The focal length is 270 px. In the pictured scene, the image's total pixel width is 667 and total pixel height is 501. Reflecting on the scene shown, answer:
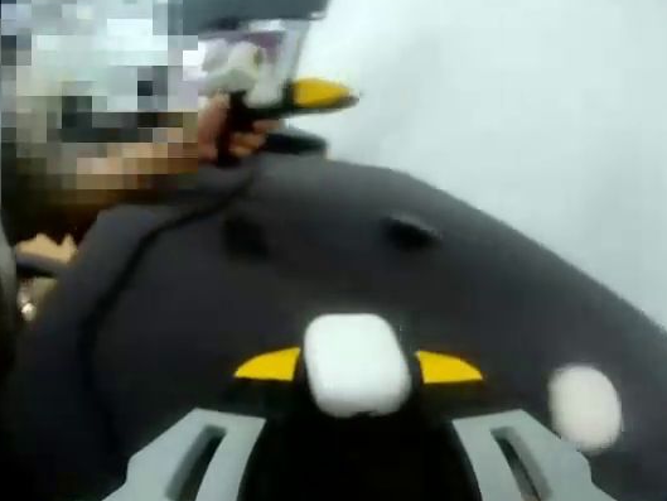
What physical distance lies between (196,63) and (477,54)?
0.863m

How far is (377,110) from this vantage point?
93.0 cm

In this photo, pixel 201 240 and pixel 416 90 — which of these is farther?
pixel 416 90

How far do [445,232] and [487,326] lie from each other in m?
0.202

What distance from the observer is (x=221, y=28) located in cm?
57.9

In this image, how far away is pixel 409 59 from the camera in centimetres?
72.7

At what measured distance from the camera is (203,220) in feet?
0.831

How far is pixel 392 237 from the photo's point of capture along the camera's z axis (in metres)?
0.300

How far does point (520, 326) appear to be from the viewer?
17.4cm

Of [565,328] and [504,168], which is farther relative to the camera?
[504,168]

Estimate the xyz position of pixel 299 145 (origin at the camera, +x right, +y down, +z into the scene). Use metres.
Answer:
(-0.188, -0.549, 1.330)

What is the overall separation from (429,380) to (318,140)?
1.453 metres

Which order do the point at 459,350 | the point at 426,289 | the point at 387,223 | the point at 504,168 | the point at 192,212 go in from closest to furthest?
the point at 459,350
the point at 426,289
the point at 192,212
the point at 387,223
the point at 504,168

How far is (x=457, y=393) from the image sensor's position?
0.071 meters

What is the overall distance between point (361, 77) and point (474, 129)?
0.711 m

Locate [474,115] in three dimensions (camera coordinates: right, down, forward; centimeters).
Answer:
(35.1, -33.9, 54.1)

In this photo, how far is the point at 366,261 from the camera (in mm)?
237

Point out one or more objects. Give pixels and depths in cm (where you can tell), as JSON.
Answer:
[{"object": "dark worktop", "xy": [486, 294], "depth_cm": 21.5}, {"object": "white charging case", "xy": [354, 364]}]
